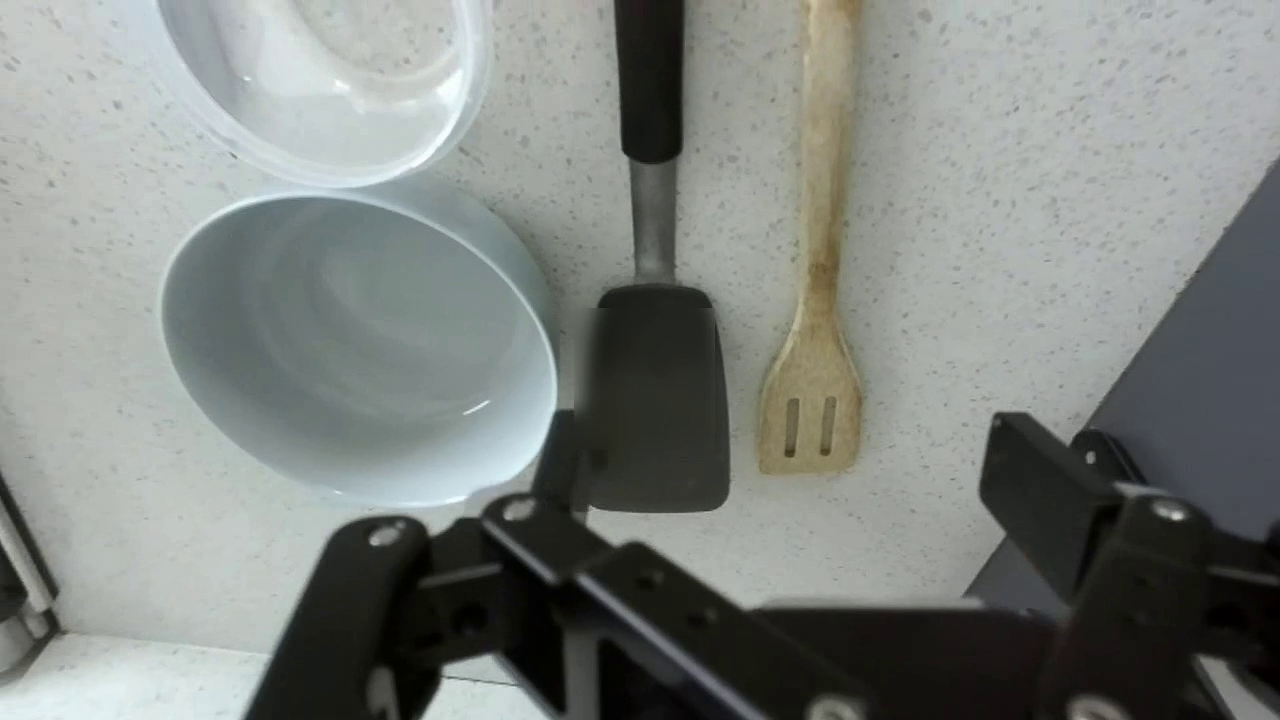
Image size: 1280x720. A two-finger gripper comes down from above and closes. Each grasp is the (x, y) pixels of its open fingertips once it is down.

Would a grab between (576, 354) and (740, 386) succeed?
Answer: No

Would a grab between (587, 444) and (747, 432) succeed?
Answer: Yes

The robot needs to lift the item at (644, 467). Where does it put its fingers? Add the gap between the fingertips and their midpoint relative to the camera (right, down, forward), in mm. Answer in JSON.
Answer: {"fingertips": [[590, 416], [743, 412]], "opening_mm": 82, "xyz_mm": [11, 27, 392]}

